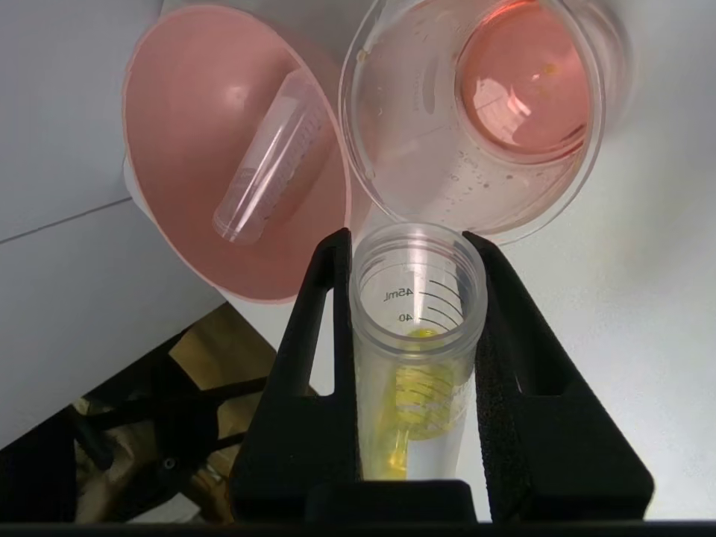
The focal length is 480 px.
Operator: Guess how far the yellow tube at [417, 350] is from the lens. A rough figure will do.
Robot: Roughly 10 cm.
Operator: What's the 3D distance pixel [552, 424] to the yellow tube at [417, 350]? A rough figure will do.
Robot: Roughly 3 cm.
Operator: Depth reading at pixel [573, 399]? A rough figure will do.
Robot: Roughly 8 cm.
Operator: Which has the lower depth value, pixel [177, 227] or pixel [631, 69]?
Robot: Pixel [631, 69].
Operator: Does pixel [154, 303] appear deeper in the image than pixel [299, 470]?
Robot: Yes.
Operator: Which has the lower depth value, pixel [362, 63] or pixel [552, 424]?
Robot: Pixel [552, 424].
